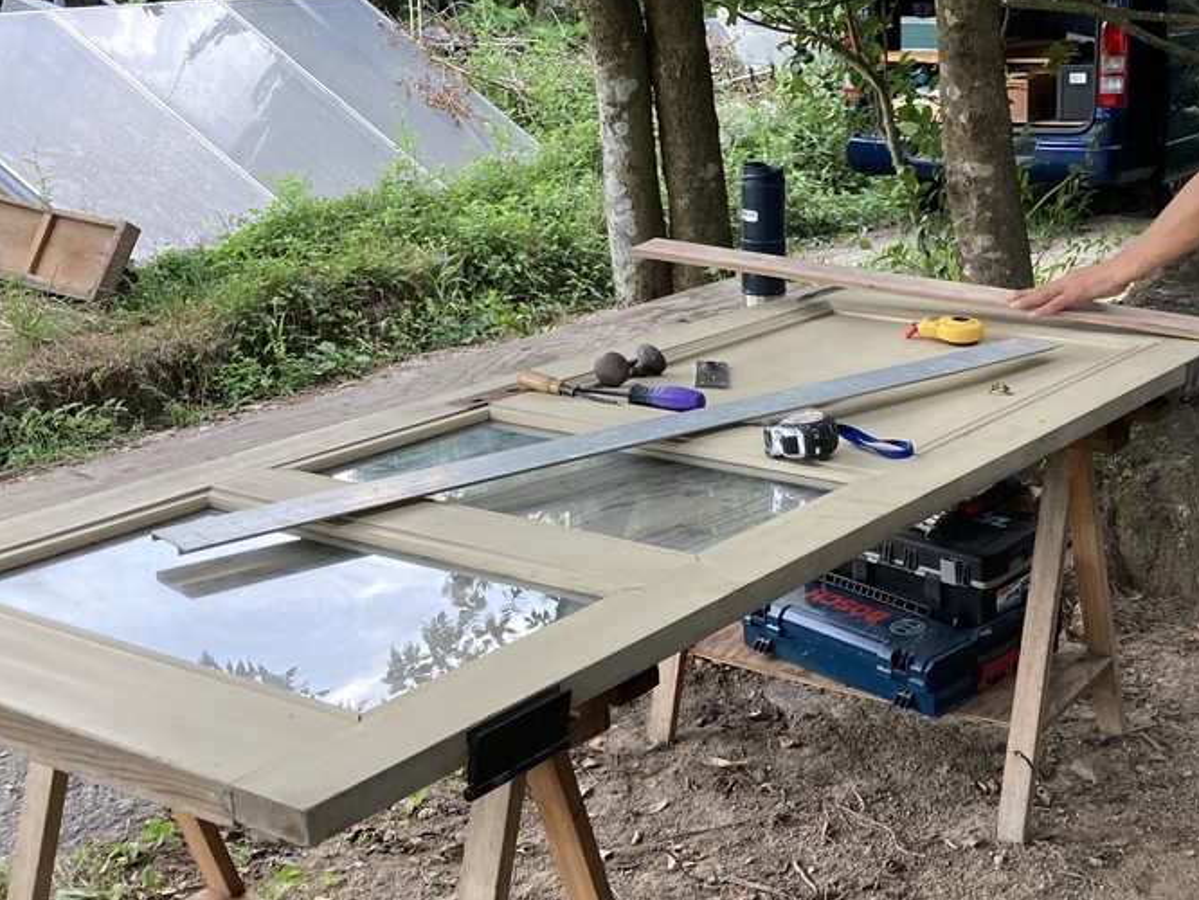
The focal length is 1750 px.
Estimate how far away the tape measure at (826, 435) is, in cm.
239.2
